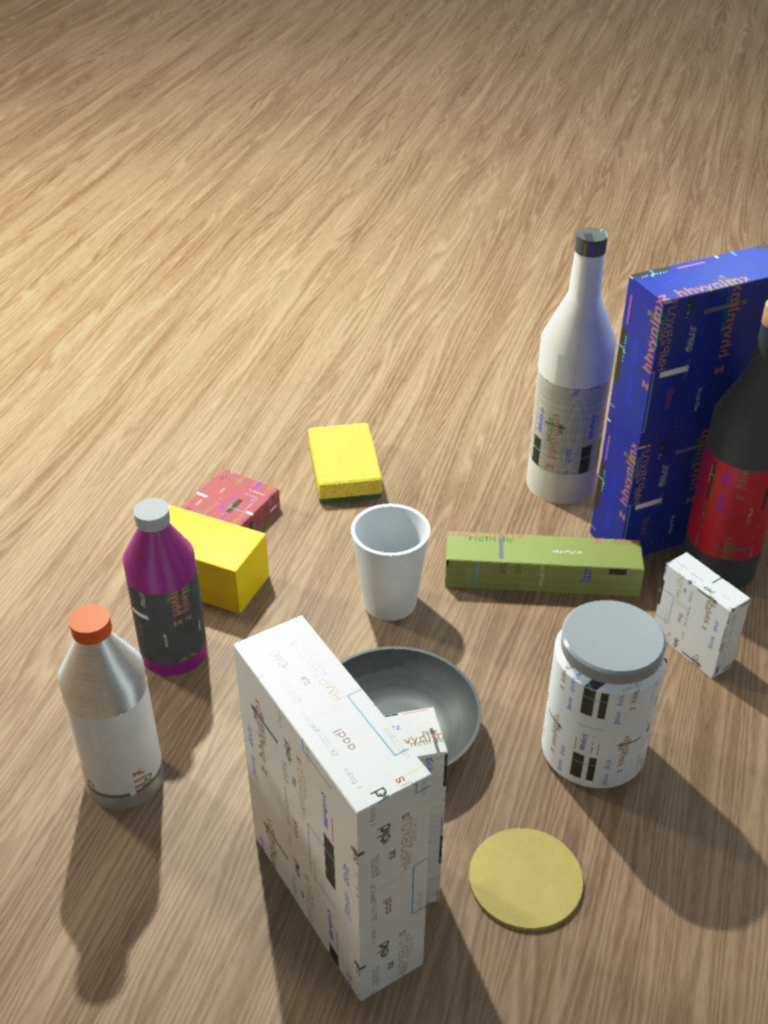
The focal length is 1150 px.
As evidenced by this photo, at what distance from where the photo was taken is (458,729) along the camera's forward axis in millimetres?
1002

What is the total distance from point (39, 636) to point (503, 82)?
5.324 feet

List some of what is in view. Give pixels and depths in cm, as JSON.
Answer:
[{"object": "cup", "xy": [390, 571], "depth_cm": 107.0}]

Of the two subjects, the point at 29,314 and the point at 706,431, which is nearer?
the point at 706,431

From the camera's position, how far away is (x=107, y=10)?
2.632 m

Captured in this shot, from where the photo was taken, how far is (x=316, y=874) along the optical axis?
809 mm

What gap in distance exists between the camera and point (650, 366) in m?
1.037

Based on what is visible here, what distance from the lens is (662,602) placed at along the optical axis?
1082mm

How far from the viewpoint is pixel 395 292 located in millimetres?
1625

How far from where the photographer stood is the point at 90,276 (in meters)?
1.658

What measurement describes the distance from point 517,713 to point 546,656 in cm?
7.7

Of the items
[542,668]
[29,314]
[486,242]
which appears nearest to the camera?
[542,668]

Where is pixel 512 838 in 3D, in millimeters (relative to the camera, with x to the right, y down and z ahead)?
(103, 262, 927)

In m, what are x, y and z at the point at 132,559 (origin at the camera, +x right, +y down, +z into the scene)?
(-0.217, 0.041, 0.993)

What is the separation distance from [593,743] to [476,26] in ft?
6.739

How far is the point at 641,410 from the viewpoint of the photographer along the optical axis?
106.9cm

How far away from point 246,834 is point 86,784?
140mm

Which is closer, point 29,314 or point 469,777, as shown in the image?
point 469,777
